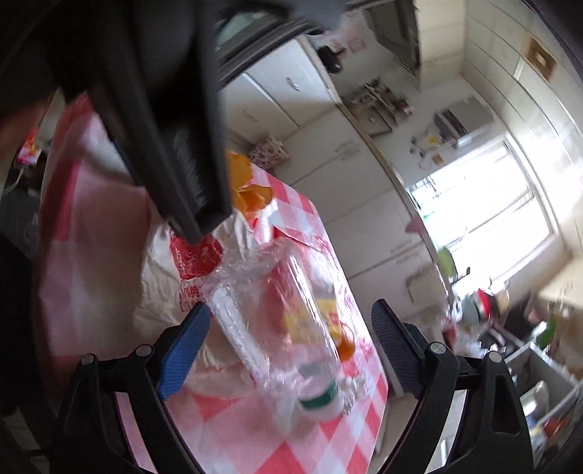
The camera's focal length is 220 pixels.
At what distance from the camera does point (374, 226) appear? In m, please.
Looks like 1.286 meters.
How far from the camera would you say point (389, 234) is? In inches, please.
48.9 inches from the camera.
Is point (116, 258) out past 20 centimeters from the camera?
no
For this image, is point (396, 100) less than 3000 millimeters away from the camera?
yes
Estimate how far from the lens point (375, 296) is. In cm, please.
124.6 centimeters.
